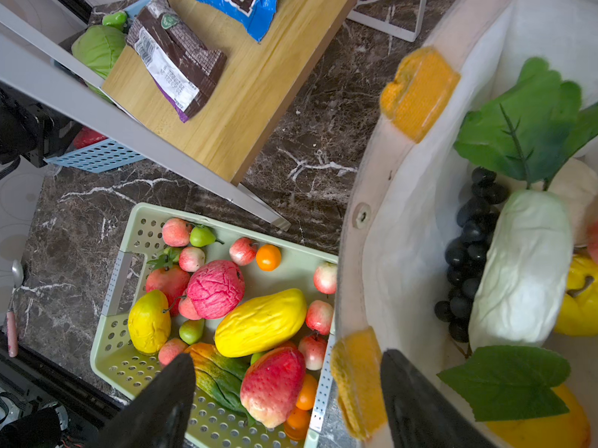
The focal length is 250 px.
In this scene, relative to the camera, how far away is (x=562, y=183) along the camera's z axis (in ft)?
0.686

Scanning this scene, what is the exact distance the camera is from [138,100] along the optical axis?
0.233 metres

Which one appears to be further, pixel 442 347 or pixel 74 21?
pixel 74 21

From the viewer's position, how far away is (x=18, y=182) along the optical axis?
0.520 m

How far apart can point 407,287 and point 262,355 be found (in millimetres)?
181

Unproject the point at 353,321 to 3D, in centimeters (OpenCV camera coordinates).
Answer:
(2.9, 4.9, 13.6)

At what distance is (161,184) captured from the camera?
42.1 centimetres

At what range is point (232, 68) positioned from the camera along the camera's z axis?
20.5 cm

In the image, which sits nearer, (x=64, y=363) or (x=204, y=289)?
(x=204, y=289)

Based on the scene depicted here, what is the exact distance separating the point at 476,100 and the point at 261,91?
0.149 metres

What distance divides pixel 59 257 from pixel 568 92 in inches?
28.32

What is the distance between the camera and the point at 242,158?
0.190 metres

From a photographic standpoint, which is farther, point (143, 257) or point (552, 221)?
point (143, 257)

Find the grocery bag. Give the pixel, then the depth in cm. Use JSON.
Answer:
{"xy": [395, 233], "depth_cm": 17.7}

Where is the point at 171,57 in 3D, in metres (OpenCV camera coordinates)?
(-0.103, -0.126, 0.197)

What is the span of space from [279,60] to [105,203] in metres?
0.443

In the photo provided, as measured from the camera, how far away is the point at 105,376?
298mm

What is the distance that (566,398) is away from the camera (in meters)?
0.197
